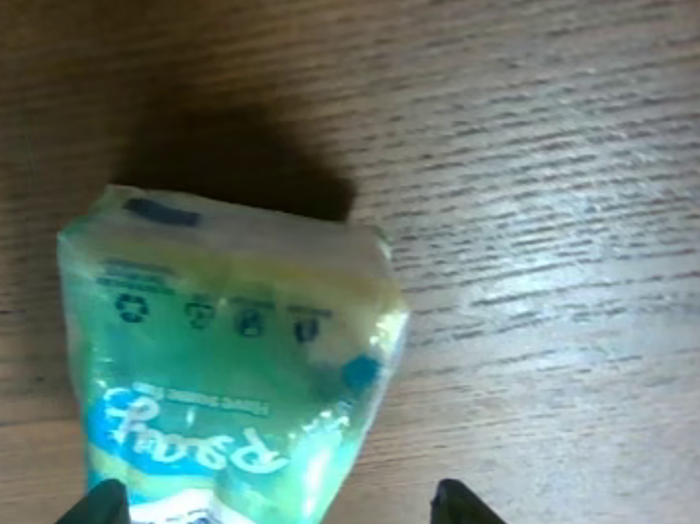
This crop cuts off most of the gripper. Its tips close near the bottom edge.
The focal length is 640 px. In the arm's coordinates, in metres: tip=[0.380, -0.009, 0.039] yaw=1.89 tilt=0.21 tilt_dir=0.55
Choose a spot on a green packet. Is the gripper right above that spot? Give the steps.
Green packet: pixel (239, 313)
Where the gripper would land: (266, 471)
Gap right in the picture: about -0.004 m
Gap up in the picture: about 0.027 m
Picture right, in the arm's axes = (cos(yaw), sin(yaw)) = (cos(1.89), sin(1.89)) = (-0.314, 0.949)
Picture up, in the arm's axes = (-sin(yaw), cos(yaw)) = (-0.949, -0.314)
Move = gap right * picture right + gap up * picture up = -0.004 * (-0.314, 0.949) + 0.027 * (-0.949, -0.314) = (-0.024, -0.012) m
Goal = tip + move = (0.380, -0.009) + (-0.024, -0.012) = (0.356, -0.021) m
Length of the move = sqrt((-0.024)^2 + (-0.012)^2) = 0.027 m
Lined up (within 0.02 m)? 0.027 >= 0.02, so no
